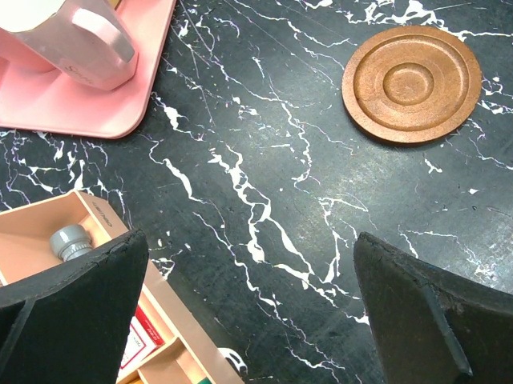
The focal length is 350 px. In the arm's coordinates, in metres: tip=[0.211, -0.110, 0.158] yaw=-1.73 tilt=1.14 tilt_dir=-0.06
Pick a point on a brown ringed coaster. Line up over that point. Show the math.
Brown ringed coaster: pixel (410, 82)
Where the gripper would land: (291, 258)
Error right in the picture ≈ 0.107 m
Error up in the picture ≈ 0.146 m
Picture right, in the arm's axes = (cos(yaw), sin(yaw)) = (cos(-1.73), sin(-1.73)) = (-0.159, -0.987)
Picture up, in the arm's axes = (-sin(yaw), cos(yaw)) = (0.987, -0.159)
Move = error right * picture right + error up * picture up = 0.107 * (-0.159, -0.987) + 0.146 * (0.987, -0.159) = (0.127, -0.129) m
Target = tip + move = (0.211, -0.110) + (0.127, -0.129) = (0.338, -0.239) m
Length of the move = sqrt(0.127^2 + (-0.129)^2) = 0.181 m
Lined up before moving (within 0.02 m)? 0.181 >= 0.02, so no
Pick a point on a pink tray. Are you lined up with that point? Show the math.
Pink tray: pixel (35, 102)
Where the gripper would land: (291, 258)
Error right in the picture ≈ -0.292 m
Error up in the picture ≈ 0.183 m
Picture right, in the arm's axes = (cos(yaw), sin(yaw)) = (cos(-1.73), sin(-1.73)) = (-0.159, -0.987)
Picture up, in the arm's axes = (-sin(yaw), cos(yaw)) = (0.987, -0.159)
Move = error right * picture right + error up * picture up = -0.292 * (-0.159, -0.987) + 0.183 * (0.987, -0.159) = (0.227, 0.259) m
Target = tip + move = (0.211, -0.110) + (0.227, 0.259) = (0.438, 0.149) m
Length of the move = sqrt(0.227^2 + 0.259^2) = 0.344 m
Lined up (within 0.02 m)? 0.344 >= 0.02, so no
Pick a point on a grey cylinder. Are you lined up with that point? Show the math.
Grey cylinder: pixel (70, 240)
Where the gripper would land: (291, 258)
Error right in the picture ≈ -0.195 m
Error up in the picture ≈ 0.017 m
Picture right, in the arm's axes = (cos(yaw), sin(yaw)) = (cos(-1.73), sin(-1.73)) = (-0.159, -0.987)
Picture up, in the arm's axes = (-sin(yaw), cos(yaw)) = (0.987, -0.159)
Move = error right * picture right + error up * picture up = -0.195 * (-0.159, -0.987) + 0.017 * (0.987, -0.159) = (0.048, 0.190) m
Target = tip + move = (0.211, -0.110) + (0.048, 0.190) = (0.259, 0.080) m
Length of the move = sqrt(0.048^2 + 0.190^2) = 0.196 m
Lined up (within 0.02 m)? 0.196 >= 0.02, so no
